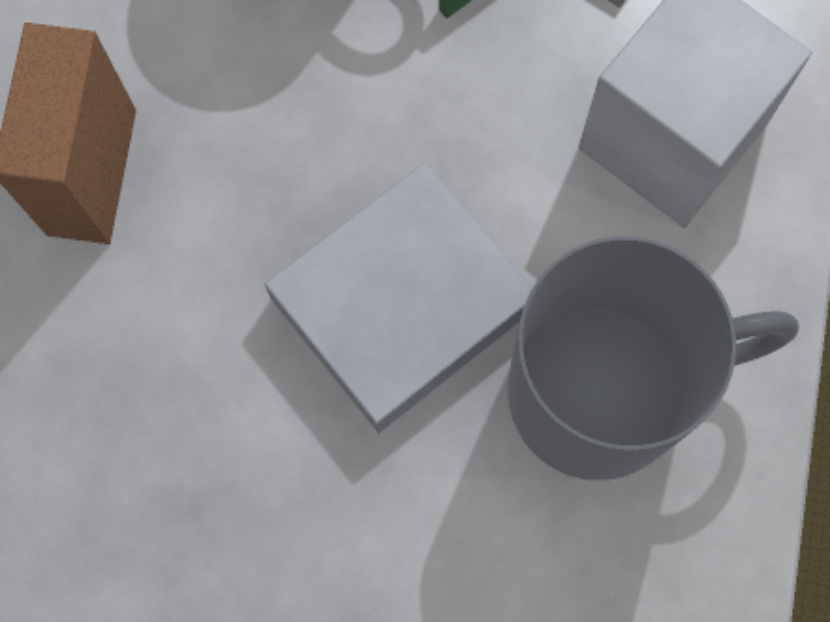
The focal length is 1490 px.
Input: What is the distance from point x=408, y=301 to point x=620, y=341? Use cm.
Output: Roughly 11 cm
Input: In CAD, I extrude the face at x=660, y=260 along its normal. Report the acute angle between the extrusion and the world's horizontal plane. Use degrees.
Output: Roughly 0 degrees
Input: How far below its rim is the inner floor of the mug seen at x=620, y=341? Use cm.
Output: Roughly 12 cm
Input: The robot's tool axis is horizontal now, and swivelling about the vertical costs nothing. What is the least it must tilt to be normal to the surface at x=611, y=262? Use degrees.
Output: Roughly 1 degree
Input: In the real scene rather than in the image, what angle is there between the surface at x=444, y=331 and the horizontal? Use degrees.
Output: Roughly 0 degrees
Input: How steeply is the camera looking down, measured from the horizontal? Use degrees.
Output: Roughly 77 degrees
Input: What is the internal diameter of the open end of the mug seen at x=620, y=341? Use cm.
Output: Roughly 9 cm
